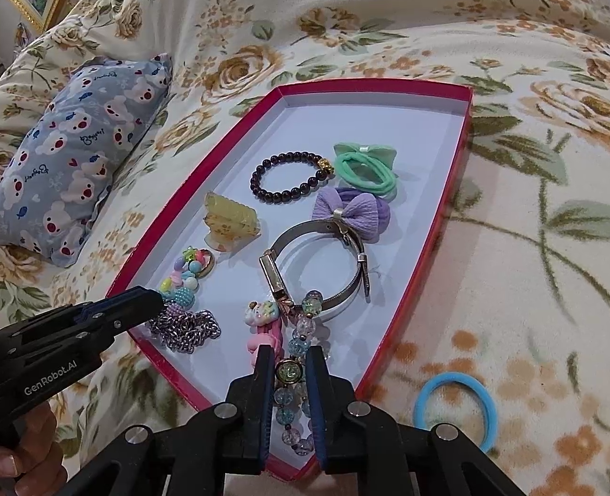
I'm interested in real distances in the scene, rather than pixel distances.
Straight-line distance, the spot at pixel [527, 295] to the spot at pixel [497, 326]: 25 millimetres.
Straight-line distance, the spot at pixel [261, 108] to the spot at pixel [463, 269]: 258 millimetres.
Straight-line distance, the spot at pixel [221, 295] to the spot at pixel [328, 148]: 148 millimetres.
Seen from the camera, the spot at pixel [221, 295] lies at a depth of 191 millimetres.
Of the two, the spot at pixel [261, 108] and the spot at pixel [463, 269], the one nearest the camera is the spot at pixel [463, 269].
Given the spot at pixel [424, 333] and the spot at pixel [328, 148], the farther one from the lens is the spot at pixel [328, 148].
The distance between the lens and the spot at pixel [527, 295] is 112 millimetres.
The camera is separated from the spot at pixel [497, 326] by 111 millimetres.
